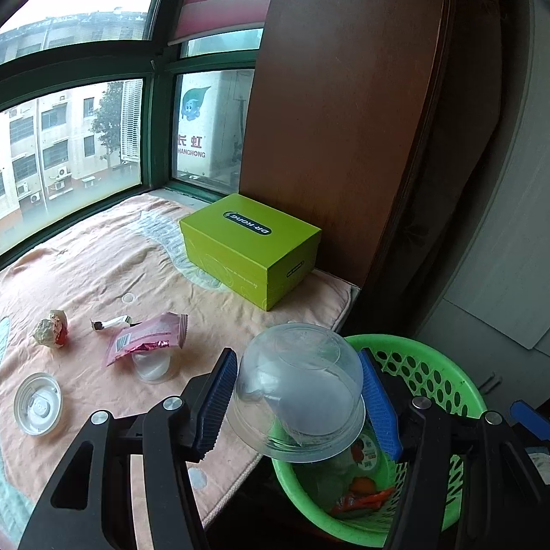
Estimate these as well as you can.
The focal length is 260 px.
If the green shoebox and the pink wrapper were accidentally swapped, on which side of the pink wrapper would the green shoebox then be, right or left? Left
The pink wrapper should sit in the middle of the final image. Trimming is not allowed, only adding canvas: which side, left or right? Left
